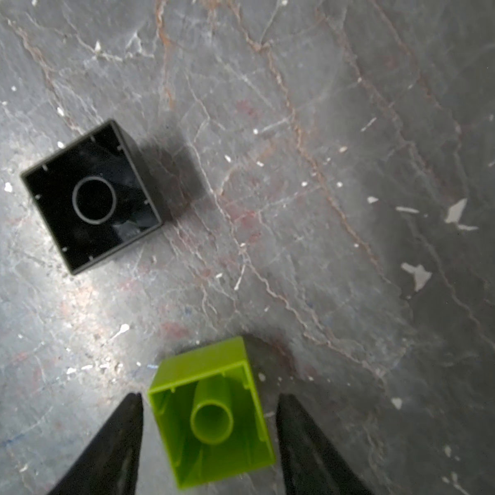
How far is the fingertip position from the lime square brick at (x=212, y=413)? It measures 0.4 cm.
